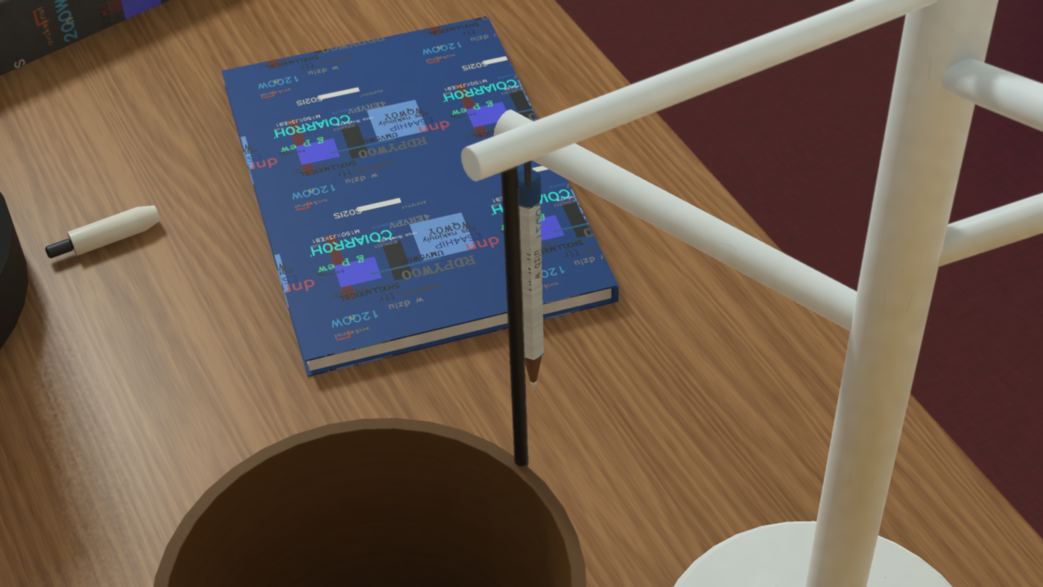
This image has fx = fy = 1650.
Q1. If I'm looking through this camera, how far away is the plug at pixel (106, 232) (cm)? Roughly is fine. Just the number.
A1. 69

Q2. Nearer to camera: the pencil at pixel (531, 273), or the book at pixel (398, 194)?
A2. pencil

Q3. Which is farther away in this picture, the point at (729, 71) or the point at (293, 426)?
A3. point at (293, 426)

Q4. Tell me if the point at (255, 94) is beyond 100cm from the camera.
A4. no

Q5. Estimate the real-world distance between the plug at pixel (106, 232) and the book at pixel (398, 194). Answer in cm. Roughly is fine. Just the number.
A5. 12

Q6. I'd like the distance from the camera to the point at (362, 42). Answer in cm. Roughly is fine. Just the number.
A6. 77

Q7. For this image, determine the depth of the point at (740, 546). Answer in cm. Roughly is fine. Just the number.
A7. 57

